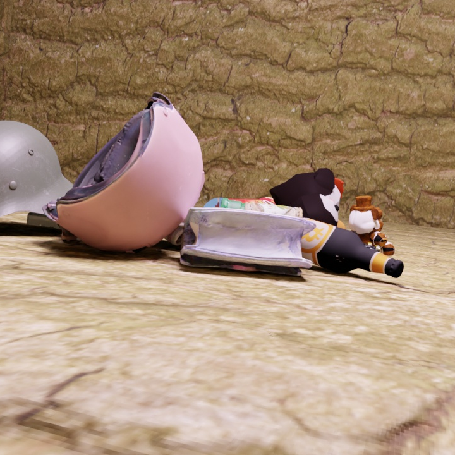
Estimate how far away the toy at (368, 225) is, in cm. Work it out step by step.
Endpoints: (366, 195), (385, 255)
Real size ≈ 11.3 cm
Size in pixels = √((385 − 366)² + (255 − 195)²) = 63 px
Focal length ≈ 580 px
Depth = focal length × real size / size in pixels = 580 × 11.3 / 63 = 104.0 cm
